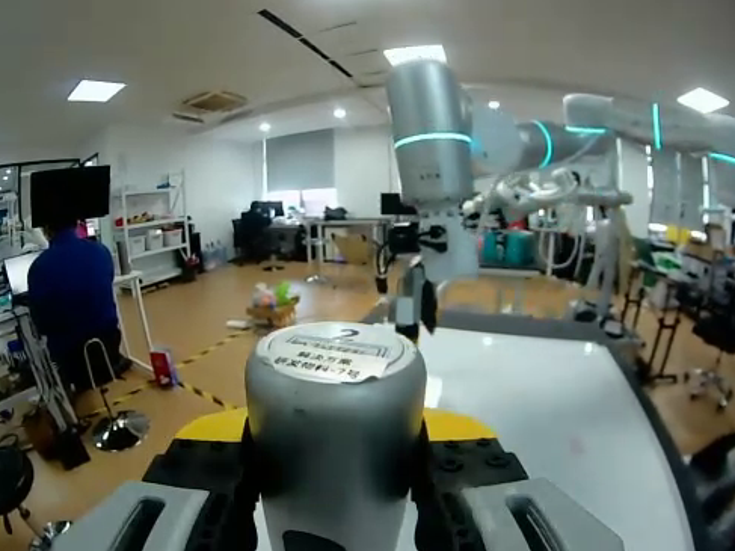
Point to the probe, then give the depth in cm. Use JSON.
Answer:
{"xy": [335, 459], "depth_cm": 6.7}

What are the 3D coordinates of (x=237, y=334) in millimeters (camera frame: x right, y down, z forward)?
(-1112, 513, 2566)

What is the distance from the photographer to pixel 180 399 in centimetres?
157.6

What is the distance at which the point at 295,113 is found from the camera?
171.93 inches

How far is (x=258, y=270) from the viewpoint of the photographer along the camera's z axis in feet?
16.099

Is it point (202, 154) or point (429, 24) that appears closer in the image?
point (429, 24)

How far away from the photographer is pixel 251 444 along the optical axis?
0.262 ft

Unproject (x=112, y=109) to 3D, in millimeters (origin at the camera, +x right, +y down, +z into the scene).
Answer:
(-3247, -2185, 2723)

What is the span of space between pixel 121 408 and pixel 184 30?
281.5 centimetres

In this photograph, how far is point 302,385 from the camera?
0.224 feet

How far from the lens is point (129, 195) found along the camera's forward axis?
3.623 metres

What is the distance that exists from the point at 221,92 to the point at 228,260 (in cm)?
308.1

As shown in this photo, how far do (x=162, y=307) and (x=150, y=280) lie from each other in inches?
43.35

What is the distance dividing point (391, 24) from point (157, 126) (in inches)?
155.10

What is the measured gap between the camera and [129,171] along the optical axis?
3582mm

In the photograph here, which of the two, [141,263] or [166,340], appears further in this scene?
[141,263]

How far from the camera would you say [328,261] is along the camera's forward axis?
5.260 m

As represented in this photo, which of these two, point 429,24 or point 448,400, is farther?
point 429,24
